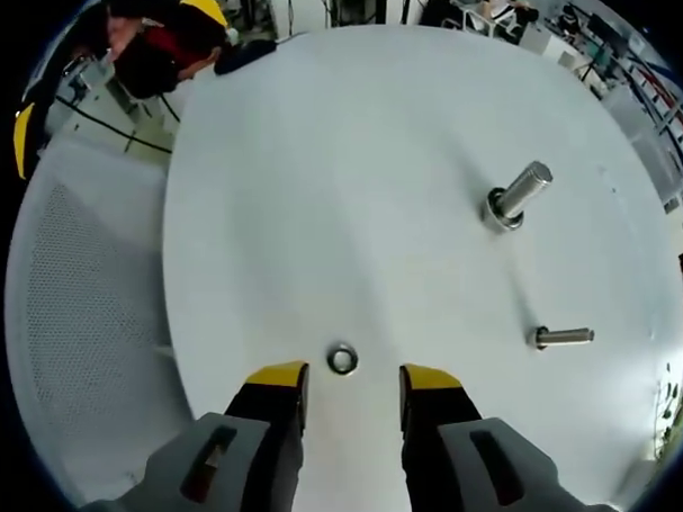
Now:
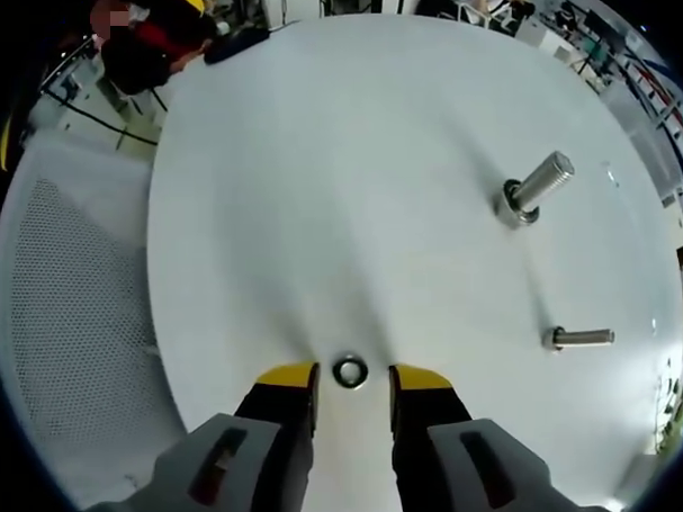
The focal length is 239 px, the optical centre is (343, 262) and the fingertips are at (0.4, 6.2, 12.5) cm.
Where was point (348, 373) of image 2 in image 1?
[340, 361]
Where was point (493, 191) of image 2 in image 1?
[480, 199]
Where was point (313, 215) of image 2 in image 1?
[315, 220]
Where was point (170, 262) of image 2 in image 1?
[184, 265]
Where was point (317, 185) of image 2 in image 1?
[319, 192]
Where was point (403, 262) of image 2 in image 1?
[395, 265]
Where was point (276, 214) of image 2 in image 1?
[281, 218]
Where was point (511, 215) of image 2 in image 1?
[495, 221]
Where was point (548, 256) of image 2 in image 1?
[533, 259]
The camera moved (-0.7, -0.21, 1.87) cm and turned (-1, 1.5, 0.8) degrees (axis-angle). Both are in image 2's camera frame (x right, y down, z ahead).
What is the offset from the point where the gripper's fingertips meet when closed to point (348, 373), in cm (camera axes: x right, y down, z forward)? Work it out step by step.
In image 1: (340, 361)
Lens distortion: too large to triangulate
Estimated depth: about 12.1 cm
Right of the camera: about 0.2 cm
Down from the camera: about 6.1 cm
From the fingertips = (right, down, depth) - fingertips = (0.2, 6.1, 12.1) - (0.4, 6.2, 12.5) = (-0.2, -0.1, -0.4) cm
Between the fingers? yes
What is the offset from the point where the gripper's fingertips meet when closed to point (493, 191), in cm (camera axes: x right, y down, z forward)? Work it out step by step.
In image 1: (480, 199)
Lens distortion: too large to triangulate
Estimated depth: about 15.0 cm
Right of the camera: about 11.3 cm
Down from the camera: about -5.4 cm
From the fingertips = (right, down, depth) - fingertips = (11.3, -5.4, 15.0) - (0.4, 6.2, 12.5) = (10.9, -11.6, 2.5) cm
Between the fingers? no
